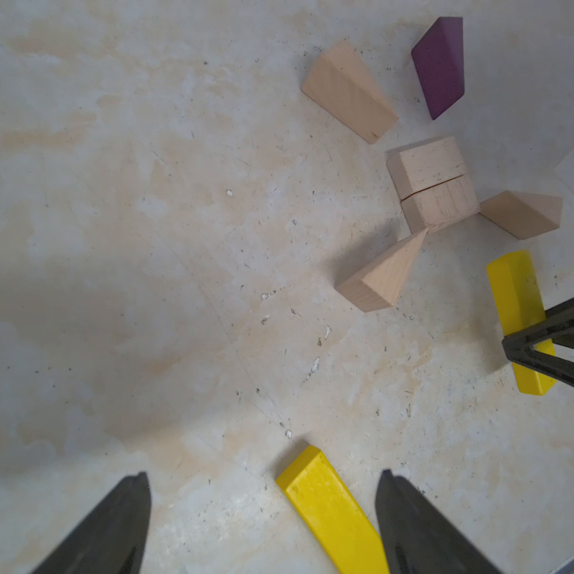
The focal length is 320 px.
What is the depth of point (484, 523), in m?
0.22
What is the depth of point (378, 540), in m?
0.18
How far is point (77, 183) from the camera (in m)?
0.17
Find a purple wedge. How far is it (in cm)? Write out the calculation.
Pixel: (438, 67)
Edges: (415, 68), (463, 67)
Size in the image = sqrt((463 - 415)**2 + (68 - 67)**2) = 48 px
Actual size ~ 3.4 cm
Depth = focal length * actual size / size in the image = 320 * 3.4 / 48 = 22.7 cm
